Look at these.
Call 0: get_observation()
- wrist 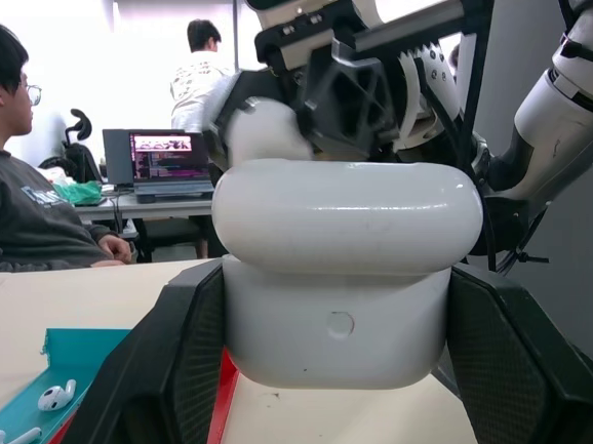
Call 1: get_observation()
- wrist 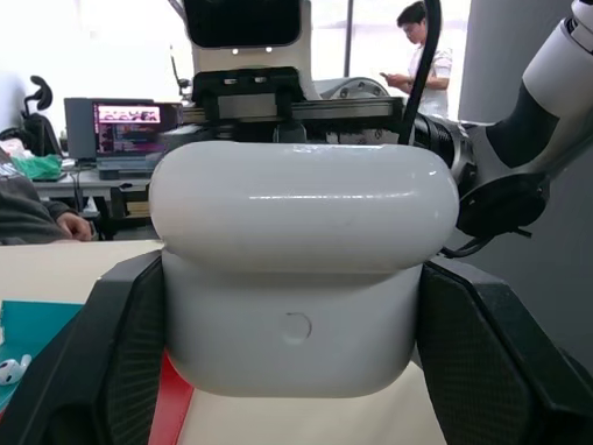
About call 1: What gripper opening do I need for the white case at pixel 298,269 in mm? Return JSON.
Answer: {"result_mm": 49}
